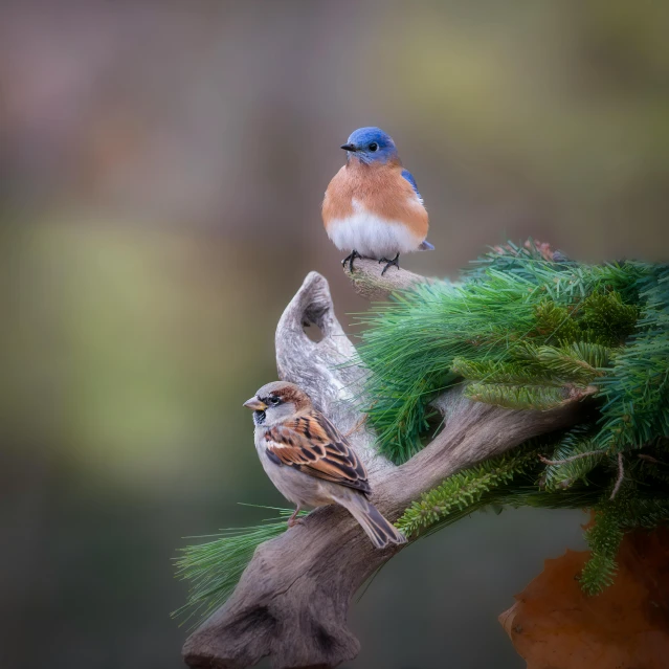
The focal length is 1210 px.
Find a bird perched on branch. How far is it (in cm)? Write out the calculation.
Position in the image: (313, 459)
Edges: (257, 394), (386, 544)
Apparent size = √((386 − 257)² + (544 − 394)²) = 198 px
Actual size ≈ 13.3 cm
Depth = focal length × actual size ÷ apparent size = 1210 × 13.3 ÷ 198 = 81.3 cm
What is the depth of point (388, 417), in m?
0.89
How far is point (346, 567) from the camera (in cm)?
78.5
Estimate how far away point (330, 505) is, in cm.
80.7
